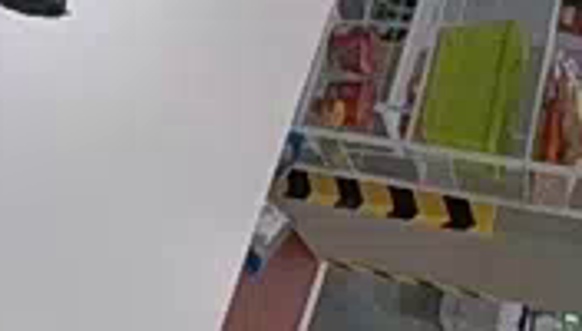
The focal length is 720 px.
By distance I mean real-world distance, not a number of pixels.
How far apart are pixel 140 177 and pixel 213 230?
0.103m

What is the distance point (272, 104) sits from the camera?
1.827 ft

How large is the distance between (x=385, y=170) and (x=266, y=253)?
18.63 inches

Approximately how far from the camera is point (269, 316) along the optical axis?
111.55 inches

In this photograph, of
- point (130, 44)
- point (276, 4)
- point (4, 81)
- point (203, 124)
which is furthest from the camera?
point (276, 4)

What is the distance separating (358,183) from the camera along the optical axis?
2.412 meters

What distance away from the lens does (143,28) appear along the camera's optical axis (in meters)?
0.395

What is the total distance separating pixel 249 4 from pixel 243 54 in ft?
0.112

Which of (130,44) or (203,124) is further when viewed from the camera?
(203,124)

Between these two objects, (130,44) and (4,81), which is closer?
(4,81)

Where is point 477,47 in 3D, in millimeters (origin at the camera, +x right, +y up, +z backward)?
(454, 285, -1717)

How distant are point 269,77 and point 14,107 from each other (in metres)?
0.251

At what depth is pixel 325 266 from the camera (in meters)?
3.370

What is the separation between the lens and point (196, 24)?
1.445 ft

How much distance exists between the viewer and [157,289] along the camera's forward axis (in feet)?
1.473

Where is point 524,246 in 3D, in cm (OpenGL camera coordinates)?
(77.8, -27.0, -233.7)

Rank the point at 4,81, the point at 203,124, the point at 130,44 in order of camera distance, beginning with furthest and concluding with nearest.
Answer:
the point at 203,124 → the point at 130,44 → the point at 4,81

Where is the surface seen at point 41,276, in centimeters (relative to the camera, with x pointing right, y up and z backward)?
(-11.8, -5.3, -35.0)

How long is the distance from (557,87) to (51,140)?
4.869ft

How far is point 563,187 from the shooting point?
166.9 centimetres

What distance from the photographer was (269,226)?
228.9cm

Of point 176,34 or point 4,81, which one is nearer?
point 4,81
